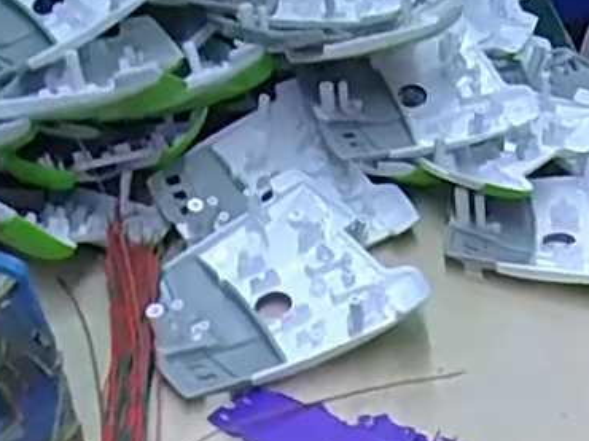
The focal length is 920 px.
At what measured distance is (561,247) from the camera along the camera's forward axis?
43.1cm

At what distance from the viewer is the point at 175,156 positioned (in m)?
0.448

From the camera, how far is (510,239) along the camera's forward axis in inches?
17.31

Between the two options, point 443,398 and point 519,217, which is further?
point 519,217

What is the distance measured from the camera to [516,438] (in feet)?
1.106

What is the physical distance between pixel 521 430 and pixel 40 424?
0.170m

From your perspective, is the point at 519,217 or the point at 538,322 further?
the point at 519,217

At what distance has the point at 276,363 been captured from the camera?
0.359 meters

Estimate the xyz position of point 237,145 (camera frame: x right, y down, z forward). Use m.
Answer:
(-0.028, -0.037, 0.462)

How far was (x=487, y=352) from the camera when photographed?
378mm

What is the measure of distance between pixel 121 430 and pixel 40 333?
63 mm

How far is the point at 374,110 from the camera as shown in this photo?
1.517ft

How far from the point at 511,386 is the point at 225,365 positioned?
11.3cm

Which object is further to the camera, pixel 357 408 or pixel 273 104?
pixel 273 104

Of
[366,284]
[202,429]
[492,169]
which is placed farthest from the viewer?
[492,169]

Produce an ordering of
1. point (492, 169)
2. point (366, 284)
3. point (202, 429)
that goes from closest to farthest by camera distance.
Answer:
point (202, 429) → point (366, 284) → point (492, 169)

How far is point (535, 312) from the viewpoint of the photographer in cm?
40.4

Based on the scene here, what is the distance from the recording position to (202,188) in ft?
1.458

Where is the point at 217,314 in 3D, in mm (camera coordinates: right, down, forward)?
(-31, 38, 383)

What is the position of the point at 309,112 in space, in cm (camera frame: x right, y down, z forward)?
(0.8, -5.6, 47.4)

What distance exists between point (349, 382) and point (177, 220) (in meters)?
0.120

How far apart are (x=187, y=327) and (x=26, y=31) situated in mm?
152

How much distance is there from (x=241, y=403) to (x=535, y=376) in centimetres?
11.9
